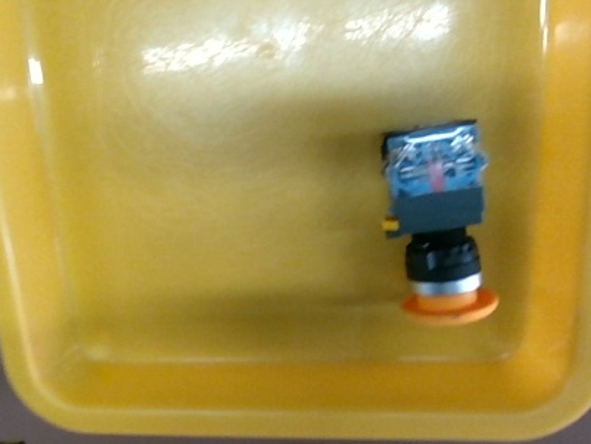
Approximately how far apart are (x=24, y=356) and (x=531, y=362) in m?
0.232

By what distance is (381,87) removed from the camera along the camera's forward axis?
0.796 ft

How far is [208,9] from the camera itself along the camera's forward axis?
0.239 metres

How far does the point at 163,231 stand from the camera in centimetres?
26.2

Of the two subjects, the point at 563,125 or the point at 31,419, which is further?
the point at 31,419

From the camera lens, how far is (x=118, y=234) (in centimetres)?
26.3

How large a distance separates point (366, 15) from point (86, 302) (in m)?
0.184

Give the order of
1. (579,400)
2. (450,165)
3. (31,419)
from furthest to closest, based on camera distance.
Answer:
(31,419) > (579,400) > (450,165)

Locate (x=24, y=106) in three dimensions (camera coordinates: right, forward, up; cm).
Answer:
(-12.2, 24.7, 5.2)

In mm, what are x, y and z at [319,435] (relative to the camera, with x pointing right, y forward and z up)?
(11, 254, -97)

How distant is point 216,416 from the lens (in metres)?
0.256

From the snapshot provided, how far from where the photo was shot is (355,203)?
0.835 feet

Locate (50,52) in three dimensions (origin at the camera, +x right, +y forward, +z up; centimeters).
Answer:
(-10.8, 24.6, 7.5)

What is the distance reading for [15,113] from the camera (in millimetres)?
244

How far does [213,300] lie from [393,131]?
0.367 feet

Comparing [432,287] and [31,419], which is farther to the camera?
[31,419]

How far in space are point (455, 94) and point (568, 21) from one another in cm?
4.6

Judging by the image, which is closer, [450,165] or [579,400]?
[450,165]

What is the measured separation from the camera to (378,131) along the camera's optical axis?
0.810ft

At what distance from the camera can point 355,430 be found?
0.831 feet

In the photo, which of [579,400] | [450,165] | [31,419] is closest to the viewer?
[450,165]

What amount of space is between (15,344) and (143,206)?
3.50 inches

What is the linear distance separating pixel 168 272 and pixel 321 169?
0.087 m
